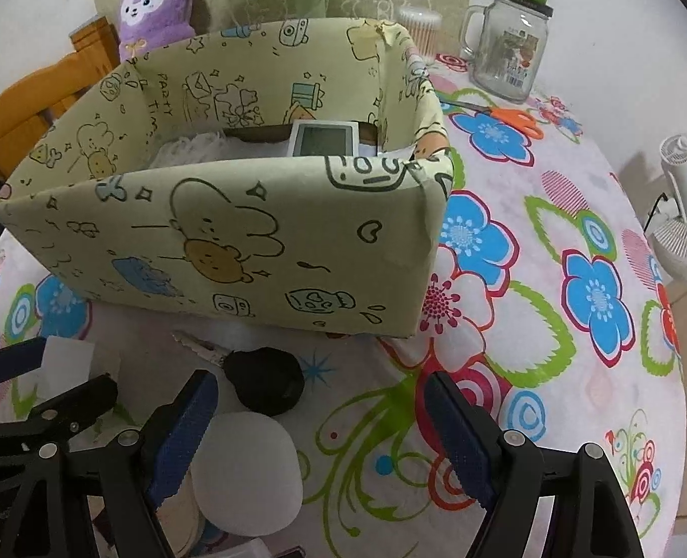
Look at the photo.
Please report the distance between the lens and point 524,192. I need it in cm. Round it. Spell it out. twenty centimetres
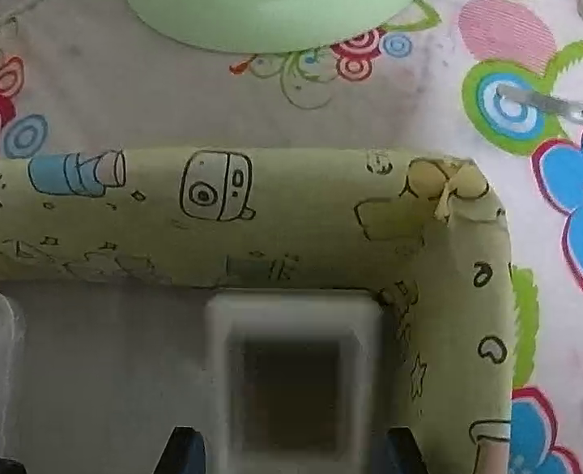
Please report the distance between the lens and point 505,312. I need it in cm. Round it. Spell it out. ten centimetres
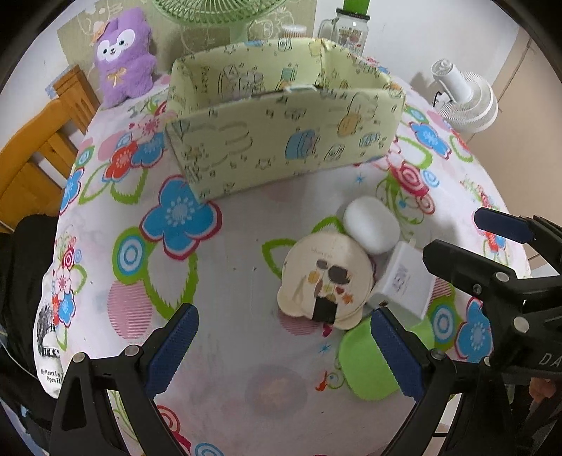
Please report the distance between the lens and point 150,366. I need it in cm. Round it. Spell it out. six centimetres
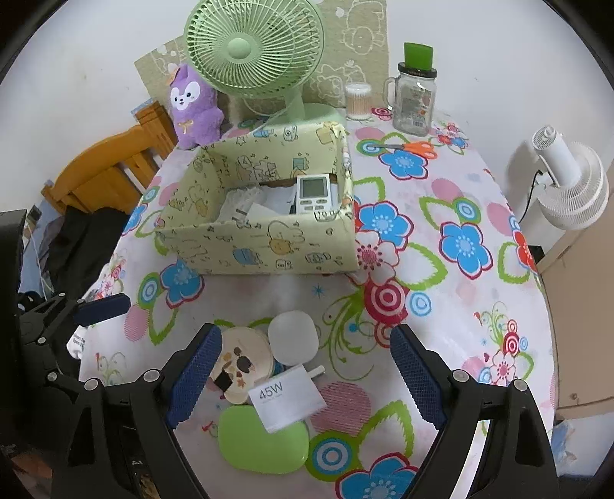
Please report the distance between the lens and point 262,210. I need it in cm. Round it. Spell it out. twenty-seven centimetres
